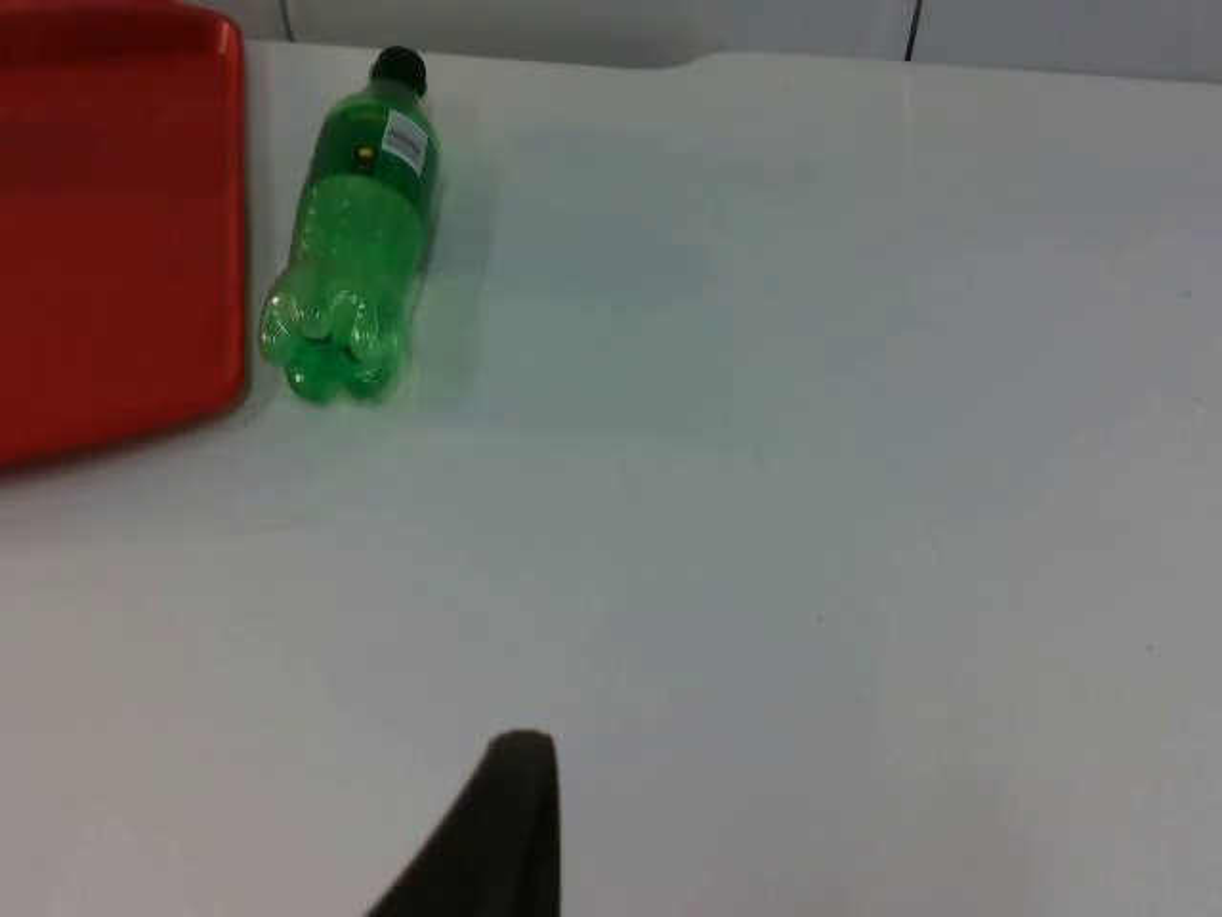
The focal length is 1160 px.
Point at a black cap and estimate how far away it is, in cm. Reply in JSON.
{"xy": [401, 65], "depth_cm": 63.3}
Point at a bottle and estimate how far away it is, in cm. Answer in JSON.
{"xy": [337, 314], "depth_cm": 49.3}
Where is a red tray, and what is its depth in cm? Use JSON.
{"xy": [121, 90], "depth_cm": 68.7}
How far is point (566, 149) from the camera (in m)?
0.648
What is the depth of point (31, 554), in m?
0.474
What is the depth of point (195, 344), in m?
0.551
